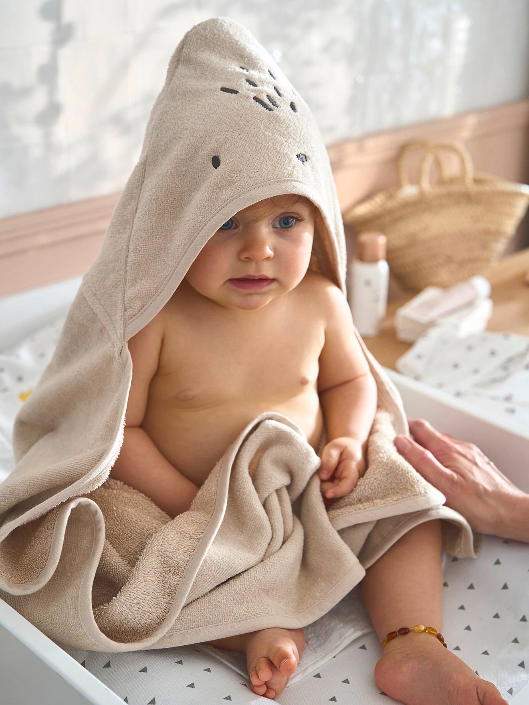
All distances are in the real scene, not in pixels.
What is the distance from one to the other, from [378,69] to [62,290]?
3.06 feet

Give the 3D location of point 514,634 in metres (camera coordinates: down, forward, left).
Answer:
(0.30, 0.83, -0.27)

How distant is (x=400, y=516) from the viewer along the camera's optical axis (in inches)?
34.5

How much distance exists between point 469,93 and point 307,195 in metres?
1.43

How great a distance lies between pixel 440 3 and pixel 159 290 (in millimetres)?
1414

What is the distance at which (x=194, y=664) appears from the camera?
75 cm

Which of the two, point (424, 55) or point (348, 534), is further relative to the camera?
point (424, 55)

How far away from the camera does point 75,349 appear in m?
0.89

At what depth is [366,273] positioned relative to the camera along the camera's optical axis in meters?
1.61

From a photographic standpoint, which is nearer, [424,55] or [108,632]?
[108,632]

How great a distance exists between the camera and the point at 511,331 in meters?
1.68

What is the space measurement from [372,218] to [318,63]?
355 mm

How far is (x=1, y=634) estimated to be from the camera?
0.70m

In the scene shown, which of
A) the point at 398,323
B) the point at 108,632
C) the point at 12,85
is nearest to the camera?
the point at 108,632

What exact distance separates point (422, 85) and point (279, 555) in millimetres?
1448

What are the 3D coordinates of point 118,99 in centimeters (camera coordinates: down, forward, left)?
(-45, 137, 26)

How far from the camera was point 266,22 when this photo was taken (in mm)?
1541

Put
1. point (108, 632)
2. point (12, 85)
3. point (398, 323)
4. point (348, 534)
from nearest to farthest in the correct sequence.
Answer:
point (108, 632) → point (348, 534) → point (12, 85) → point (398, 323)

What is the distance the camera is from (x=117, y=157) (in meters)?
1.41

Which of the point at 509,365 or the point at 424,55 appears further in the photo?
the point at 424,55

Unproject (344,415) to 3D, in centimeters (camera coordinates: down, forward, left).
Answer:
(8, 98, -10)

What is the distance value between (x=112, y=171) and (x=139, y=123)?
0.33ft

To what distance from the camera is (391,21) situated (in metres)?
1.78
